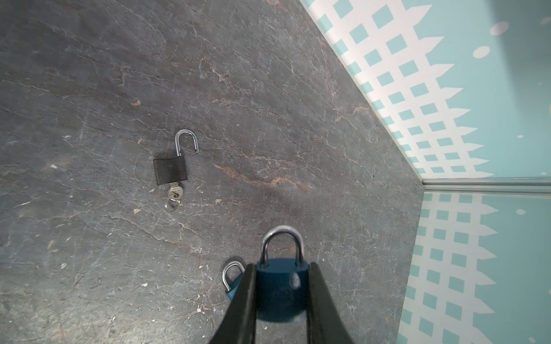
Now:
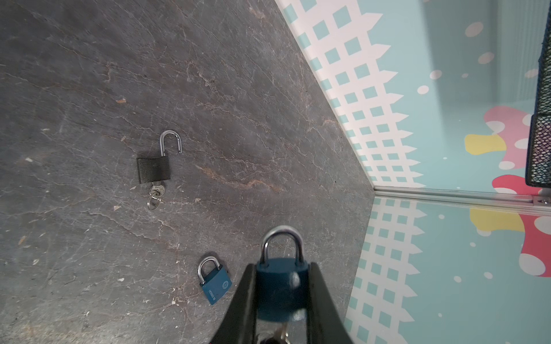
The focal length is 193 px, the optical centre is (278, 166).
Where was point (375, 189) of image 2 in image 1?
[424, 183]
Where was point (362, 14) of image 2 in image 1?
out of view
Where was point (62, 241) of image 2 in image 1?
[87, 245]
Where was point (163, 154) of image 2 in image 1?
[179, 154]
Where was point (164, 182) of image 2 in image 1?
[182, 183]
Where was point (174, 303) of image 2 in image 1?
[199, 310]
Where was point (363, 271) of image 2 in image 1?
[417, 280]
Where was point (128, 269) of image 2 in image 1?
[150, 274]
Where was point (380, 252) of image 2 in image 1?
[437, 257]
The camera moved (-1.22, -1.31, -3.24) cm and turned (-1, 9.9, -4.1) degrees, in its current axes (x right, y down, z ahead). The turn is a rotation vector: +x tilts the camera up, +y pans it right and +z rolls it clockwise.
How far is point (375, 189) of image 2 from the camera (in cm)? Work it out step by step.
Match in image 1: (424, 183)
Lens distortion: small
With the camera's turn undone = (424, 183) rotated by (1, -9.9, 4.1) degrees = (376, 186)
Parallax in y = 186 - 189 = -3 px, too small to triangulate
Estimated depth ≈ 76.7 cm
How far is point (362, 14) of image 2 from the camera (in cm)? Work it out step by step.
Match in image 1: out of view, so can't triangulate
Estimated depth ≈ 37.5 cm
